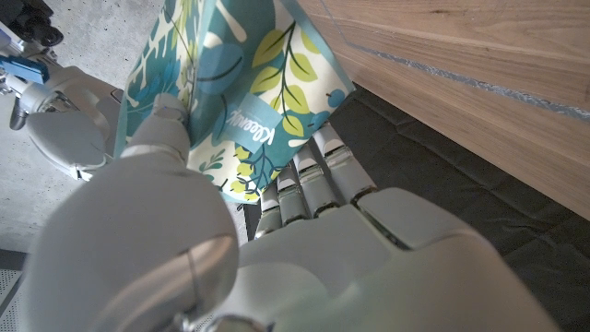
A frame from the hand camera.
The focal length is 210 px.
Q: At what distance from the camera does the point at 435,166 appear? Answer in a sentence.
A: The depth of the point at 435,166 is 554 millimeters.
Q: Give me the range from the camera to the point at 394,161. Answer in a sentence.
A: Along the camera's viewing axis, the point at 394,161 is 643 millimeters out.
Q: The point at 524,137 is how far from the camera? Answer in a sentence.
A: The estimated depth of the point at 524,137 from the camera is 321 millimeters.
